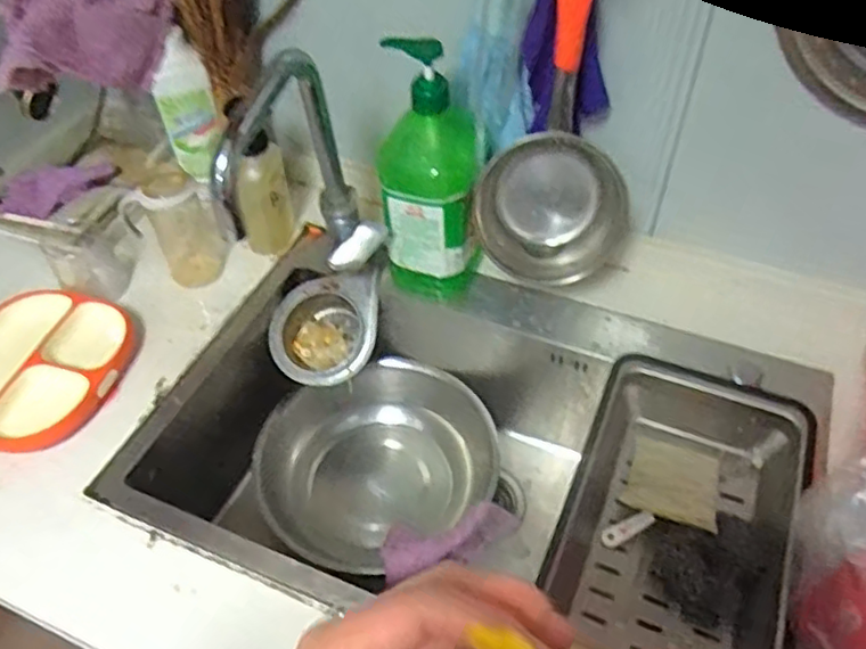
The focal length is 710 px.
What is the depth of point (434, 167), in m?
0.733
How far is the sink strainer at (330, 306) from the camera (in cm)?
89.6
